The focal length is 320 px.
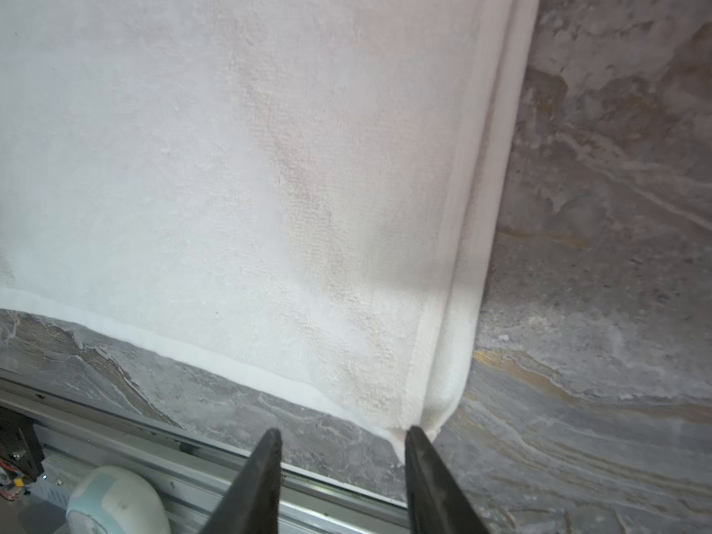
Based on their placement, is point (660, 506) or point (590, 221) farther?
point (660, 506)

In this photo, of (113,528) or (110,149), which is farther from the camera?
(113,528)

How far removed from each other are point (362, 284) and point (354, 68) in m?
0.085

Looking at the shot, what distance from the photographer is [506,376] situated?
14.4 centimetres

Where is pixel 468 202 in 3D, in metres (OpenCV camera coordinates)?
(0.044, -0.024, 0.127)

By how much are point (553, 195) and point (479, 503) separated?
150 millimetres

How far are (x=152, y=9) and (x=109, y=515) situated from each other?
324 millimetres

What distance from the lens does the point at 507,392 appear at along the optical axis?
0.146 metres

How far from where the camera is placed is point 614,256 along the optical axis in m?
0.118

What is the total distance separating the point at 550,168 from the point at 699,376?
0.091 metres

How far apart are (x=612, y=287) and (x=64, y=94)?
0.912ft

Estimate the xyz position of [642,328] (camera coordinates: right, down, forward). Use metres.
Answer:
(0.107, 0.021, 0.122)

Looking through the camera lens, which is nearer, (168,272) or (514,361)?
(514,361)

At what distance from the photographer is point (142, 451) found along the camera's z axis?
266mm

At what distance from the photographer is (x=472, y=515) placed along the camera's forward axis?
6.4 cm

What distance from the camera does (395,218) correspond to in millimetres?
136

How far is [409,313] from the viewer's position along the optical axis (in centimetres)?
14.8

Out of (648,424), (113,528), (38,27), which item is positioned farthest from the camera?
(113,528)

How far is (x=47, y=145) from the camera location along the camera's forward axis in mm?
184

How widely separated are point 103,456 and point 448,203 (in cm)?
37.2

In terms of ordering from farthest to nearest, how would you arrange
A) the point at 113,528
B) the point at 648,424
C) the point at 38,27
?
1. the point at 113,528
2. the point at 38,27
3. the point at 648,424

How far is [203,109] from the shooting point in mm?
144

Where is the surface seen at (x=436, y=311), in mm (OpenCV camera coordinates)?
(36, 19, 144)
